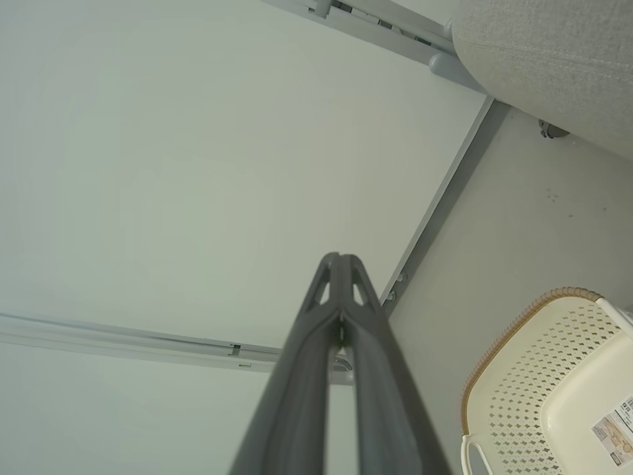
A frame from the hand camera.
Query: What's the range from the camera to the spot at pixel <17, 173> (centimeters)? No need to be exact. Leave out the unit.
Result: 75
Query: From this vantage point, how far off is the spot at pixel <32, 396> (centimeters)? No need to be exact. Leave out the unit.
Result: 79
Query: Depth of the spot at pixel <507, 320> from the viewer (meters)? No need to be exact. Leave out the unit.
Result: 0.62
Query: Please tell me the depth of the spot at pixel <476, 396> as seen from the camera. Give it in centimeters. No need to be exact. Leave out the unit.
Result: 48
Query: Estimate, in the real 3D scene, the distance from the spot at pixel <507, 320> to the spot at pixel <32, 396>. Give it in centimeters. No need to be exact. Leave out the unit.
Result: 111
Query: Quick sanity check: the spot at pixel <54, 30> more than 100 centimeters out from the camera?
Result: no
